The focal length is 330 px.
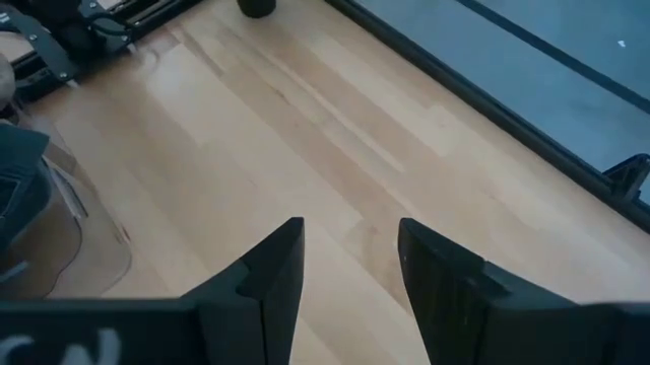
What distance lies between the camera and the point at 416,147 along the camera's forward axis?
0.467 m

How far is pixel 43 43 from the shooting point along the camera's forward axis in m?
0.526

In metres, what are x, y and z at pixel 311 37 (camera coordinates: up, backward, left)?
(0.244, -0.555, 0.023)

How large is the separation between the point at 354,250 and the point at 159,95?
0.388 metres

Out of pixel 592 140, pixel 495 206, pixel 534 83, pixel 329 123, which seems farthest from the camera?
pixel 534 83

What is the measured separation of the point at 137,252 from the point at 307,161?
252mm

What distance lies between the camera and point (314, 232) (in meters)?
0.425

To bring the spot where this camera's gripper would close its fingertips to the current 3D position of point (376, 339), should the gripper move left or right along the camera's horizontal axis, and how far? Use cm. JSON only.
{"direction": "right", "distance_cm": 4.8}

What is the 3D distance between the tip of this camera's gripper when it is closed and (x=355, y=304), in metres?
0.309

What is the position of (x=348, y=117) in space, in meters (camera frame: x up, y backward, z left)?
(0.095, -0.491, -0.036)

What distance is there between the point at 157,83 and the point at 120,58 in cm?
9.6

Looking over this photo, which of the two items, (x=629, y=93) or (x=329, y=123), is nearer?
(x=329, y=123)

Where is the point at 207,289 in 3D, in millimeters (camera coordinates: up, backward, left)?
(-20, -61, 22)

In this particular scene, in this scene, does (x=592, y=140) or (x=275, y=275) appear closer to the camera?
(x=275, y=275)

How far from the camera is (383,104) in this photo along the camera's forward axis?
0.497 m

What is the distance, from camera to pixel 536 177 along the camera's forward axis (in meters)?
0.444

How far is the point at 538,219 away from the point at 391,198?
191mm

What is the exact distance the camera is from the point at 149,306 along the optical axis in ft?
0.115

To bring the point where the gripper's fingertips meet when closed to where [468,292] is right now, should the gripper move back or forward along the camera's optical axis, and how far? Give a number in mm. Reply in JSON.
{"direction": "back", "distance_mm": 44}

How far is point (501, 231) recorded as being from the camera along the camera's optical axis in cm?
41.8

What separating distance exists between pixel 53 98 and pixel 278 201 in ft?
1.365

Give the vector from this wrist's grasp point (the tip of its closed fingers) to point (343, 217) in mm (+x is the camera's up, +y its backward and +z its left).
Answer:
(-30, -322, -14)

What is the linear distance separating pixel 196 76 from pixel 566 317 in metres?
0.575

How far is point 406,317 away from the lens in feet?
1.254

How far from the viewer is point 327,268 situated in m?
0.407

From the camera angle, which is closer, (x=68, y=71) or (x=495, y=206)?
(x=495, y=206)

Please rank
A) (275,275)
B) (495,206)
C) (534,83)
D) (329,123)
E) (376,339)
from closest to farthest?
(275,275) → (376,339) → (495,206) → (329,123) → (534,83)
